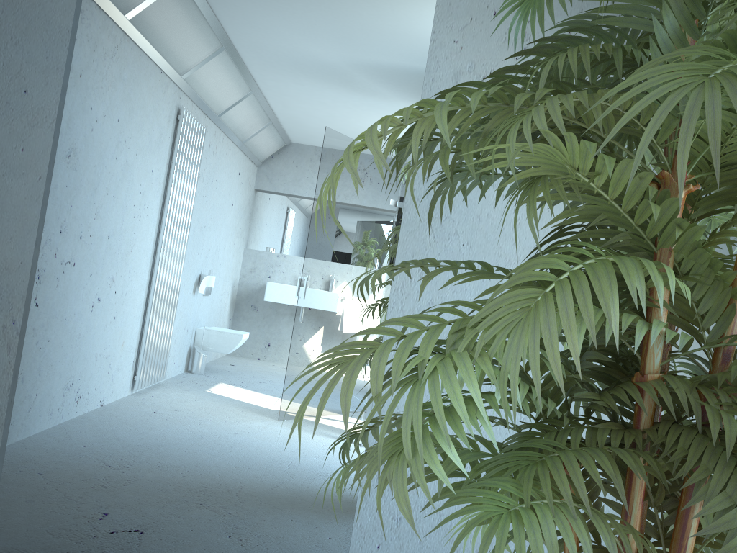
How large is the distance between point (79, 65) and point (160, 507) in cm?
138

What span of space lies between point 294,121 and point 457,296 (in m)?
0.73

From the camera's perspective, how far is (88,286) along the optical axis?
1.97 metres

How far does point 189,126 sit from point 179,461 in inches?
40.5

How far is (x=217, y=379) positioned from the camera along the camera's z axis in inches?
76.9

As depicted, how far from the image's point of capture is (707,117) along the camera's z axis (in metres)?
0.48

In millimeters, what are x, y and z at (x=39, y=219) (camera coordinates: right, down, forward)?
(-1010, -176, 1961)

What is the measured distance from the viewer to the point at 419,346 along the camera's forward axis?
71cm

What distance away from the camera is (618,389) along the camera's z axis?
0.83 metres

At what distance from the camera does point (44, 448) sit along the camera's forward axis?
196cm

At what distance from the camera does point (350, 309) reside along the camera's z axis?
195 cm

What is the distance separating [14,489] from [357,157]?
1771 millimetres

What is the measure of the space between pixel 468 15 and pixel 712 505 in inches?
65.3

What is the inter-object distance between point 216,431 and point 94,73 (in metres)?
1.17

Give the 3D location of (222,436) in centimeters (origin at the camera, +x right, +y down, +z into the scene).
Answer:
(-45, 49, 195)

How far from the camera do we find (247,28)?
198cm

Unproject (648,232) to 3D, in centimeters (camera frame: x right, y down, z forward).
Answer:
(35, -6, 80)

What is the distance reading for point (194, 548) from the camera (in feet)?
6.37
